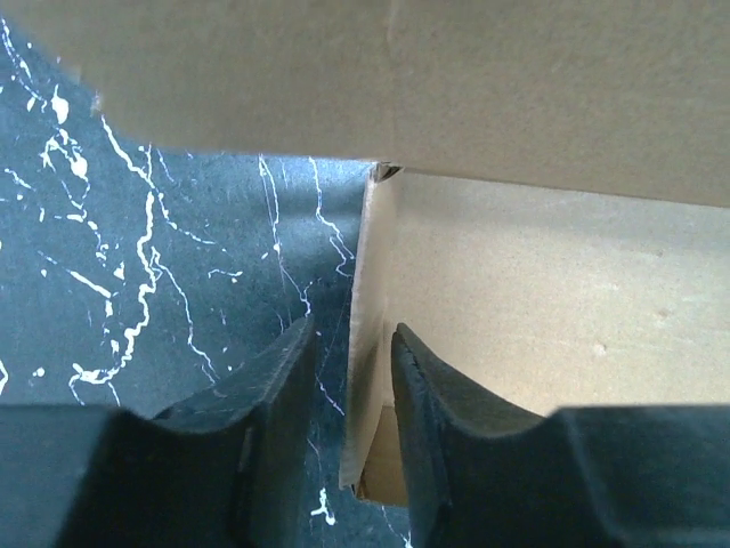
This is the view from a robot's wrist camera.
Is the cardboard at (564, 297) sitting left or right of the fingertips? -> right
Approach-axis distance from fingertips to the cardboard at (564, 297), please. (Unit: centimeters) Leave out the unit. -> 1.8
